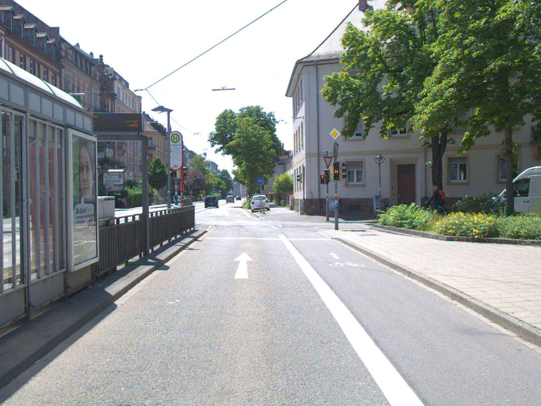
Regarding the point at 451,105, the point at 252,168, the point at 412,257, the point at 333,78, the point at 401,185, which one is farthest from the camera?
the point at 252,168

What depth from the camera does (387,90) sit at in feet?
114

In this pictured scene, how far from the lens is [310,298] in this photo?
28.1 feet

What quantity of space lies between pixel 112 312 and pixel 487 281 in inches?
238

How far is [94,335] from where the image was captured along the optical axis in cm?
640

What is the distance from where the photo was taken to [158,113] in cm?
1803

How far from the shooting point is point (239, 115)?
251 feet

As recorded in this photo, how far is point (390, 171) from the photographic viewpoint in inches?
1496

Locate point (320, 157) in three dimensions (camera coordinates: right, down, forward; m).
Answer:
(3.50, -3.06, 39.67)

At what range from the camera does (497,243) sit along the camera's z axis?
14.6 meters

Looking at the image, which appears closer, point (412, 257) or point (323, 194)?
point (412, 257)

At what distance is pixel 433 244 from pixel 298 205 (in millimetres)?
30591

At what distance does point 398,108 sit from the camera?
98.4 feet

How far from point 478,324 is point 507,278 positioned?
3.13m

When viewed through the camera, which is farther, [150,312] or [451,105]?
[451,105]

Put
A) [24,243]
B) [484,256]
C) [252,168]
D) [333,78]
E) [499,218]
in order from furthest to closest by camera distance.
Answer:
[252,168]
[333,78]
[499,218]
[484,256]
[24,243]

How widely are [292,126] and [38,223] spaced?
45.7m

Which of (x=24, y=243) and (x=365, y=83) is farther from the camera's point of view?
(x=365, y=83)

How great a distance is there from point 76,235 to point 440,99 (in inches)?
601

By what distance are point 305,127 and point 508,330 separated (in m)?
33.8

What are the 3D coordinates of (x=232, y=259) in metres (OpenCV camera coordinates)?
(-0.95, 1.33, 14.06)

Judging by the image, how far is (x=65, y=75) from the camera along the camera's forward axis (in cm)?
6811

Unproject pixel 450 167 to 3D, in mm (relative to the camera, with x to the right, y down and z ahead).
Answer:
(12750, -2397, 40101)
